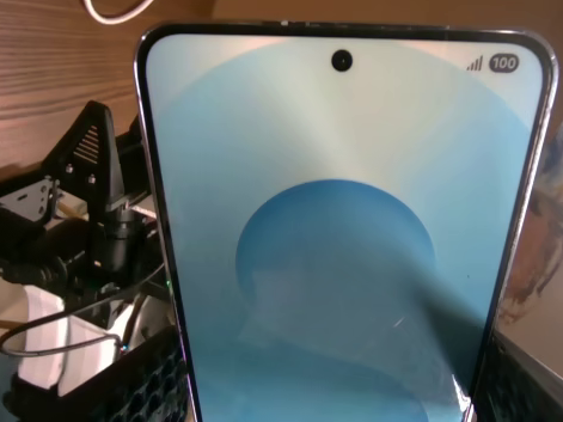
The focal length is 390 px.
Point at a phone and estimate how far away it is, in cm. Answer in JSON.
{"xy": [346, 135], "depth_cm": 7.1}
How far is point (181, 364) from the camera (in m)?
0.088
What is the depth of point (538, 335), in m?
2.428
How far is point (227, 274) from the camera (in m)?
0.083
